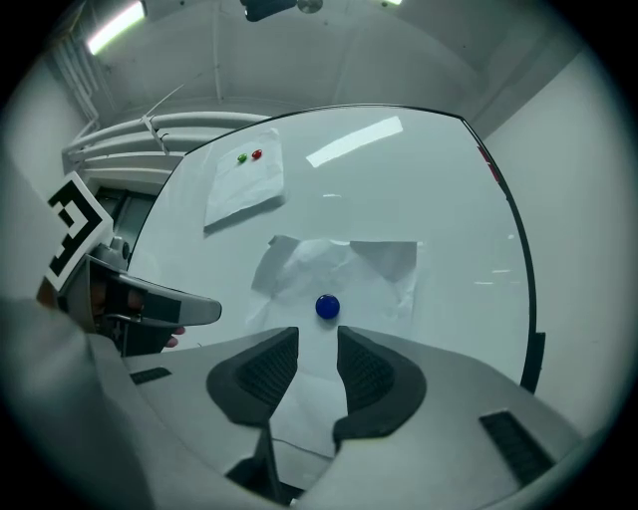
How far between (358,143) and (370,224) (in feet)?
0.67

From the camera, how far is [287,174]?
0.28 metres

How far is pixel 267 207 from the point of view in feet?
0.85

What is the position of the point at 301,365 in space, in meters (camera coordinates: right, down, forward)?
(-0.021, 0.140, 0.161)

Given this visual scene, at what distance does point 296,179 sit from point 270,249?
14.5cm

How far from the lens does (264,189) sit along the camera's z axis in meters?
0.27

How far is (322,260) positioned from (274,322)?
0.346 feet

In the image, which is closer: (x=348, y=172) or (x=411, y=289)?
(x=411, y=289)

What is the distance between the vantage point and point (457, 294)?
5.87 inches

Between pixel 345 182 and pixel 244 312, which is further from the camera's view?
pixel 345 182

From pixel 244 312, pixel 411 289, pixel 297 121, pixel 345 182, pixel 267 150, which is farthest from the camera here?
pixel 297 121

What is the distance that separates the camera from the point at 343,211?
0.734 feet

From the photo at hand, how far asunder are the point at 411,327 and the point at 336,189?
0.23 m

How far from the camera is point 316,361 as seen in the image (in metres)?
0.16

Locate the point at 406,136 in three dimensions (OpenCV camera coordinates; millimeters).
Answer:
(195, -258, 260)

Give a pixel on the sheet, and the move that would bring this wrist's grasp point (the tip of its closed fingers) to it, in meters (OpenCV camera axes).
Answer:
(344, 262), offset (0.040, -0.040, 0.087)

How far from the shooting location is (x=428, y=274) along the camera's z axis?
0.17 metres

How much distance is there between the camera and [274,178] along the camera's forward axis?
10.85 inches
